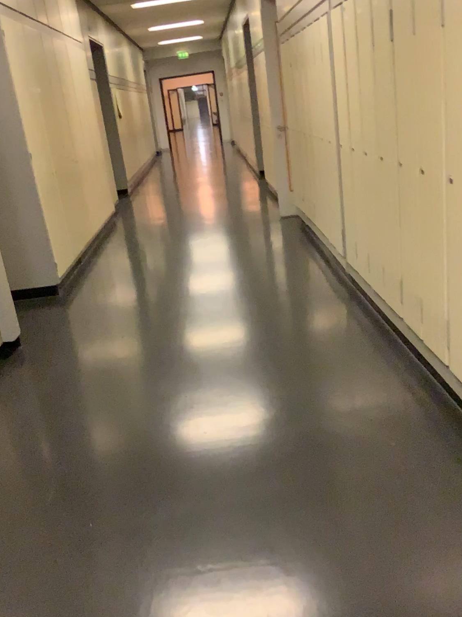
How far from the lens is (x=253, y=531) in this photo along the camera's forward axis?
217cm

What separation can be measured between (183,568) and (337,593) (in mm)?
491

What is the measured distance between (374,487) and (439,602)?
1.90ft

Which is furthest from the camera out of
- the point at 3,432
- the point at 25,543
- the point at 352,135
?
the point at 352,135

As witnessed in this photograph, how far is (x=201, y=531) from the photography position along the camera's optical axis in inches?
86.9

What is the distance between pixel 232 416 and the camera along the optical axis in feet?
9.78

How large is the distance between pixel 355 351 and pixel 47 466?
1.73 metres

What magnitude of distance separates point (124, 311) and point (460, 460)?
287 cm

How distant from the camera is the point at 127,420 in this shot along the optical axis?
3076 mm

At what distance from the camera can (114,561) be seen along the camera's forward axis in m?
2.10

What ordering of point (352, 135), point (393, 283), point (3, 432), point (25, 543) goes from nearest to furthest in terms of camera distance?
1. point (25, 543)
2. point (3, 432)
3. point (393, 283)
4. point (352, 135)

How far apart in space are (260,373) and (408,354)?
78cm

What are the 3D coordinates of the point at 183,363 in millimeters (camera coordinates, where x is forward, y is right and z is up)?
(3659, -270, -312)

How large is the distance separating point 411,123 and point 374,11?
28.3 inches

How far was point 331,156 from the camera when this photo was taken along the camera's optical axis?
4.65 meters

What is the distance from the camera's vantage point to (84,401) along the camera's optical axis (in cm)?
333

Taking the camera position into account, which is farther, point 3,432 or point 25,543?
point 3,432

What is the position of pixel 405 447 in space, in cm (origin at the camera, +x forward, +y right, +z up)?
(257, 68, -55)

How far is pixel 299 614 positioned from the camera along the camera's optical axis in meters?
1.79

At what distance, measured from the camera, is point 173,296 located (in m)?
4.95

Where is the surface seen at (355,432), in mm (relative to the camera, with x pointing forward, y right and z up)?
(2724, 520, -515)
